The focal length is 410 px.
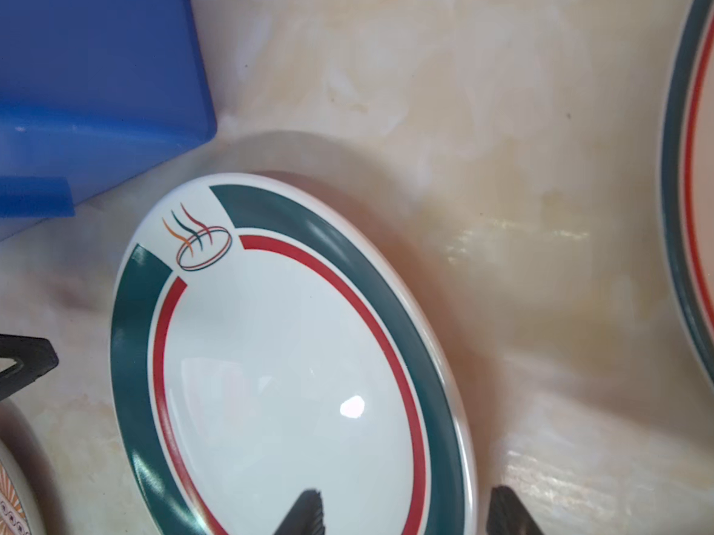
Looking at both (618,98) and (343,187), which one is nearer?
(618,98)

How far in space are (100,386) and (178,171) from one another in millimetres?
144

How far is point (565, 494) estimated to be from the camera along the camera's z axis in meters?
0.114

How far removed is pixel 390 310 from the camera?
0.401 feet

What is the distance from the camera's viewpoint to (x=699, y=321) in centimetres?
7.6

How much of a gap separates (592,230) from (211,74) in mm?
153

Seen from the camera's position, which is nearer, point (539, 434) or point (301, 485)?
point (539, 434)

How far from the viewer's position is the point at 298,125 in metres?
0.152

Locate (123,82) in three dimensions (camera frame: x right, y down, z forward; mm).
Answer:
(-74, -56, 144)

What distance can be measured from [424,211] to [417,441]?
7.0cm

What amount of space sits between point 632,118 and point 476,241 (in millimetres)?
49

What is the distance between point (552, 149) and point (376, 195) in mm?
57

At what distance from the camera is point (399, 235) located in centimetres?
13.5

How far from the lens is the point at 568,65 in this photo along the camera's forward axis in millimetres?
100

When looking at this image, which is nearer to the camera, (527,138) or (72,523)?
(527,138)

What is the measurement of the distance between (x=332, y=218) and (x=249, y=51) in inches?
3.07

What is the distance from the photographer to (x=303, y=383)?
166 millimetres

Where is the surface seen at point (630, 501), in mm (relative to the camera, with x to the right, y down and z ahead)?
(76, 61, 103)

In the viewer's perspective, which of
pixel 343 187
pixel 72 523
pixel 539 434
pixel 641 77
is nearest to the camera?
pixel 641 77

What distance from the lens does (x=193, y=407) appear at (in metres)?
0.205

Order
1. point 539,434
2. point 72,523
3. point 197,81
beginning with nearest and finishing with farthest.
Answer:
point 539,434 < point 197,81 < point 72,523

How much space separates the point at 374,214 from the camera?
13.9 cm

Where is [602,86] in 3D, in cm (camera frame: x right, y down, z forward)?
(6.2, -4.2, 9.6)
